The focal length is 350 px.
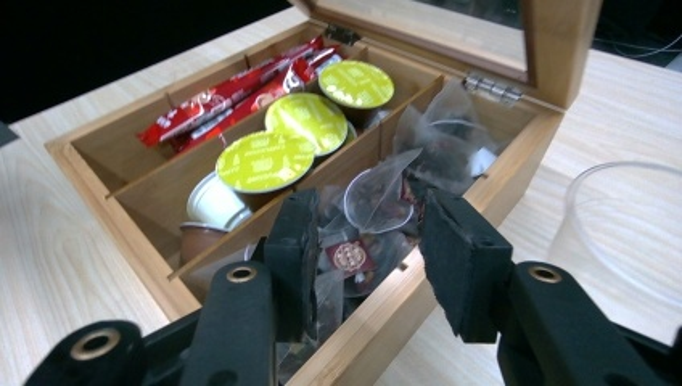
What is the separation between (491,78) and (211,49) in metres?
0.366

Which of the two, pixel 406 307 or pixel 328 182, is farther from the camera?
pixel 328 182

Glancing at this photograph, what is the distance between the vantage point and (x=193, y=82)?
0.257 meters

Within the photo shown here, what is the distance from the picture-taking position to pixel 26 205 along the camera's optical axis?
0.939 feet

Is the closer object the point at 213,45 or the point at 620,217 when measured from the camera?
the point at 620,217

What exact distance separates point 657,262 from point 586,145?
6.39 inches

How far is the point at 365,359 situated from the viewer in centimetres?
13.8

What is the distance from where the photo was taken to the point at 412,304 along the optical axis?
156 millimetres

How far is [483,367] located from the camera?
0.187m

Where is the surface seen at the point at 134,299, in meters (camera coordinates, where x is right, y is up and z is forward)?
(-0.133, -0.070, 0.225)

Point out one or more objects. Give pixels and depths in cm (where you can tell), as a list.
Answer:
- tea bags (378,200): 17.5 cm
- clear plastic cup (628,224)

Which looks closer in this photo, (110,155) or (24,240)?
(110,155)

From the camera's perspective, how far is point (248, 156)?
0.621ft

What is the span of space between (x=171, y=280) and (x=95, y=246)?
0.152 metres

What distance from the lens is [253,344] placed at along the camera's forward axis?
1.99 inches

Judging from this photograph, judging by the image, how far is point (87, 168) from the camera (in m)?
0.199

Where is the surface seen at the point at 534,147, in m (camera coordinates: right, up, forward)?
(0.106, 0.025, 0.191)

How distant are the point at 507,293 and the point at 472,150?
0.520 ft
